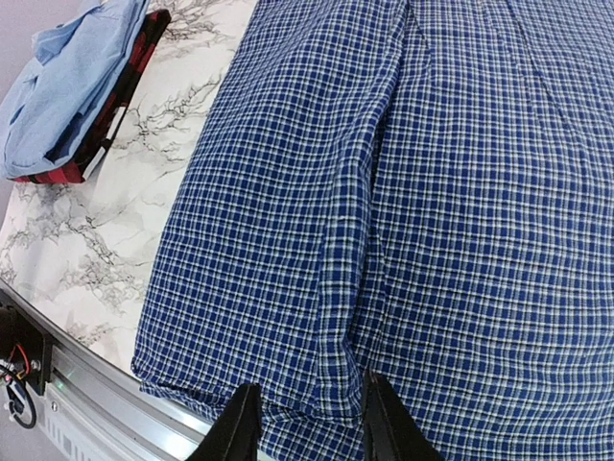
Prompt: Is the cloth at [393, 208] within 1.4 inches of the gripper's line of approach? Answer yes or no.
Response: No.

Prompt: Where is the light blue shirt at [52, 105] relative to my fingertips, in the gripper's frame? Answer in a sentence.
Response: Using the gripper's own axes, the move from the fingertips to the light blue shirt at [52, 105] is 9.4 inches left, 3.5 inches up and 8.3 inches forward.

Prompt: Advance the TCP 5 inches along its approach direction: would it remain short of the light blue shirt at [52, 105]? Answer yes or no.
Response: Yes.

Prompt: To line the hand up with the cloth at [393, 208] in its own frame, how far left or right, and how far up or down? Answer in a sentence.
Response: The sideways and vertical offset from the gripper's axis to the cloth at [393, 208] is 1.8 inches right and 1.1 inches up.

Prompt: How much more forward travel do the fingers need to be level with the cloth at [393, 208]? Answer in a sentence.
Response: Counting only the direction the gripper points, the cloth at [393, 208] is ahead of the jaw tips by 3.3 inches.

